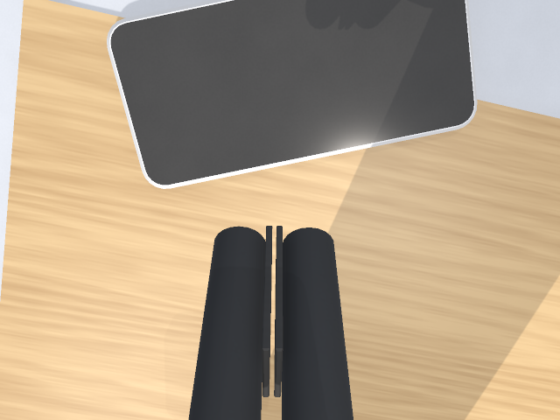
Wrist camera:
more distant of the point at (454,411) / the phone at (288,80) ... The point at (454,411)
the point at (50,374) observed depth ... 9.3 inches
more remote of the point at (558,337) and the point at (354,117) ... The point at (558,337)
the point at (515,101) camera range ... 8.3 inches
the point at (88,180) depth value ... 8.3 inches
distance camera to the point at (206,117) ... 7.8 inches
